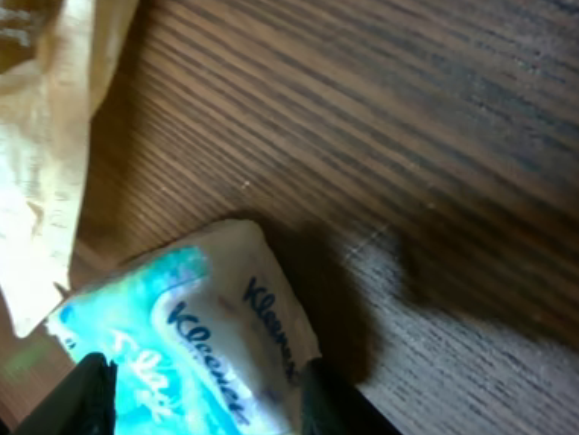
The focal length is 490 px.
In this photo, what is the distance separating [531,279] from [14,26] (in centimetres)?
10.5

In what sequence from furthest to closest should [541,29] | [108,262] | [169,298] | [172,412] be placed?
[108,262], [172,412], [169,298], [541,29]

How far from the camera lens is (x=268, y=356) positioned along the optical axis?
106mm

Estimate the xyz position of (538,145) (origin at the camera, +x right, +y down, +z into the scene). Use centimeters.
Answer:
(4.0, -1.2, 8.6)

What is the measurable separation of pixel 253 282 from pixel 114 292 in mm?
35

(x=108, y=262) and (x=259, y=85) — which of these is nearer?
(x=259, y=85)

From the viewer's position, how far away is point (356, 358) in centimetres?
12.2

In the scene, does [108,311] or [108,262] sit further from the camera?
[108,262]

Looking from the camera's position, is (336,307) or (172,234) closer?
(336,307)

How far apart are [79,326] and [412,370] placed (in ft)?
0.277

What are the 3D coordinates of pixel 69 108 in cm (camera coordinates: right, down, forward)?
(-5.0, -2.5, 10.5)

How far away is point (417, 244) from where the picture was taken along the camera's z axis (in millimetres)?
104

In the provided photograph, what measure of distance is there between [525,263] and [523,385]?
0.026 metres

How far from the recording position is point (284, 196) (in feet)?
0.379

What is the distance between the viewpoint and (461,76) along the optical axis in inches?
3.46

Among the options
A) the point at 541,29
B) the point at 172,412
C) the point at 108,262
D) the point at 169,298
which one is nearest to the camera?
the point at 541,29

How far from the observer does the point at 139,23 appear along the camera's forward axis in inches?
4.67

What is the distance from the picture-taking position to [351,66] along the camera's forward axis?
0.317ft

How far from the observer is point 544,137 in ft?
0.280

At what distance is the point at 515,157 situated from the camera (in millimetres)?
89

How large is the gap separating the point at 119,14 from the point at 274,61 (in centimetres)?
3.5

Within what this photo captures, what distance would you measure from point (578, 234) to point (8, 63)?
108 millimetres

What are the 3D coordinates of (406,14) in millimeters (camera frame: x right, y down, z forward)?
(20, -36, 88)
